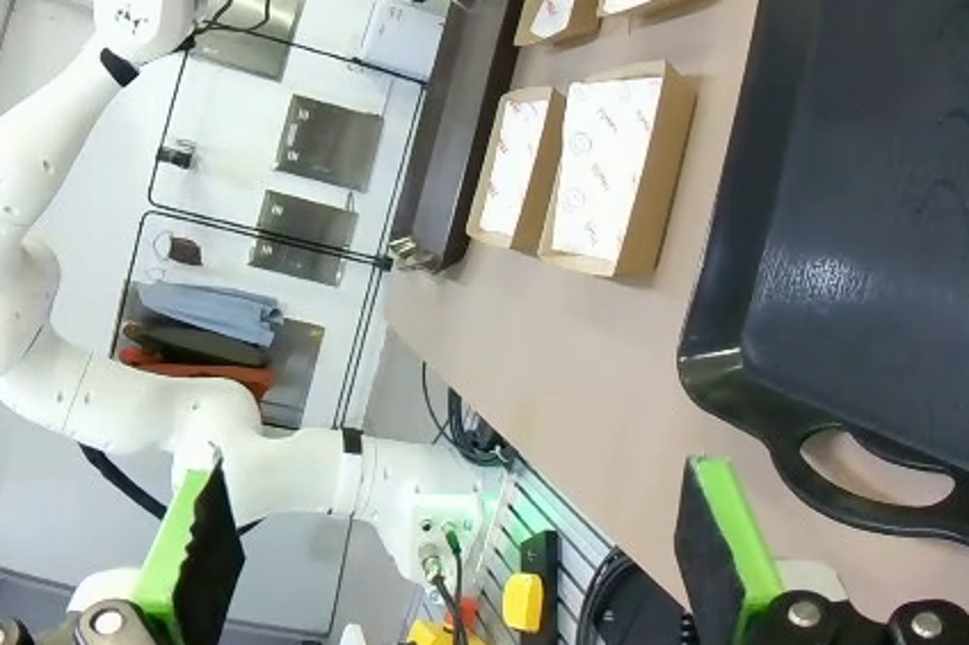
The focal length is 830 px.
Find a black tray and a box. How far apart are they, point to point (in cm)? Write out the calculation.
Black tray: at (933, 277), depth ~ 29.4 cm
Box: at (629, 115), depth ~ 55.1 cm
Difference in the image plane ~ 12.4 cm
Depth difference = 55.1 - 29.4 = 25.7 cm
Distance = sqrt(difference in the image plane**2 + depth difference**2) = sqrt(12.4**2 + 25.7**2) = 28.5 cm
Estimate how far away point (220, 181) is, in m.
4.04
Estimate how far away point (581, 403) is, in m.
0.56
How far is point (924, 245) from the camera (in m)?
0.30
